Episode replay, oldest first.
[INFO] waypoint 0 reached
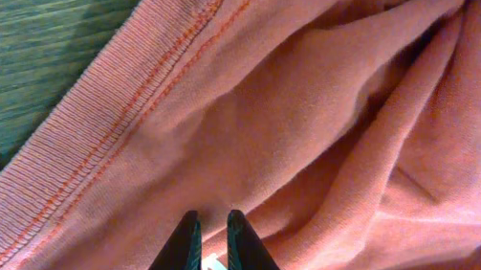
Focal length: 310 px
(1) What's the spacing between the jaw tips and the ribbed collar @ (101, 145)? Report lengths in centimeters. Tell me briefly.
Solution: About 4.2 cm from the ribbed collar @ (101, 145).
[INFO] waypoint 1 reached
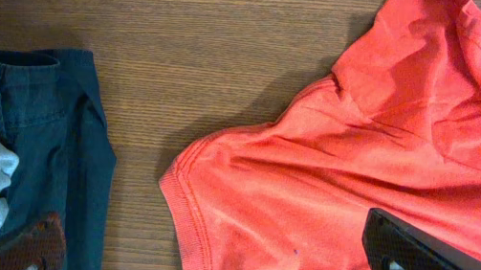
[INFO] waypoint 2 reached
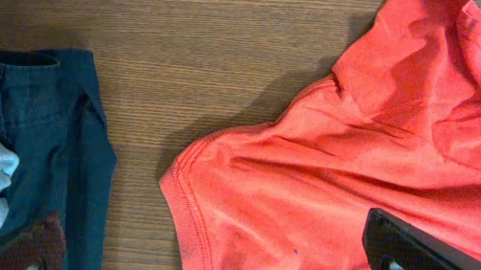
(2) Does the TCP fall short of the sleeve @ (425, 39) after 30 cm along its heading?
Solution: No.
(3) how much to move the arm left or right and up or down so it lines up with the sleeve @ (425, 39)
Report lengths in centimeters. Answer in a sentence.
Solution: You'd go 17.3 cm right and 1.7 cm up.
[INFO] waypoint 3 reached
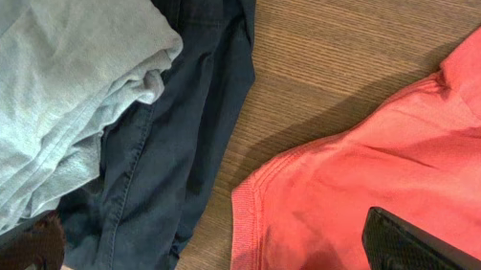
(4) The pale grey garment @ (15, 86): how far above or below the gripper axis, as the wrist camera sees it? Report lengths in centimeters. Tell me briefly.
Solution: 0.8 cm up in the tool frame.
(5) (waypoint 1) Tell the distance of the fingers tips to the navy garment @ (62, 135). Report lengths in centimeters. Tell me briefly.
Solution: Approximately 15.9 cm.
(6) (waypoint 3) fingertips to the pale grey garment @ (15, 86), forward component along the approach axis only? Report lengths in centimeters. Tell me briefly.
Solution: 10.0 cm.
